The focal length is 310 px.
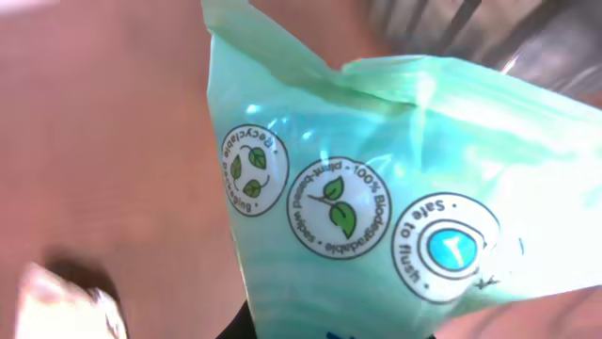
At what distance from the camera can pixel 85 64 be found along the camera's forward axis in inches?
14.53

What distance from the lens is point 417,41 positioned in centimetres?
35.7

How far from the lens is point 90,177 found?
35.0cm

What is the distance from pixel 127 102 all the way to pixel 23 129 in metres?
0.128

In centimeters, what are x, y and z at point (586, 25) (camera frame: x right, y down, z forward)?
(32.8, -16.7, 35.2)

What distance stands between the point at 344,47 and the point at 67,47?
0.340 meters

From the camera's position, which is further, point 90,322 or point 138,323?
point 138,323

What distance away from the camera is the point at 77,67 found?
1.209ft

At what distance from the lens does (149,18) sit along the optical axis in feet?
1.232

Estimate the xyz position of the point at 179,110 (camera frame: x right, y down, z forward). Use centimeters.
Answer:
(-14.6, -7.0, 35.9)

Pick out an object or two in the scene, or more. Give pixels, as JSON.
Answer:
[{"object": "mint-green glossy plastic packet", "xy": [376, 217]}]

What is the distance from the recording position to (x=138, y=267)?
335mm

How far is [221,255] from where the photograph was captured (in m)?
0.335

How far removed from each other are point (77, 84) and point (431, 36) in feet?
1.399

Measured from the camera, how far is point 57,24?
37.7 centimetres

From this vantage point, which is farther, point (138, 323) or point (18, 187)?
point (18, 187)

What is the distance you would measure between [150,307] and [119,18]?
1.136 ft
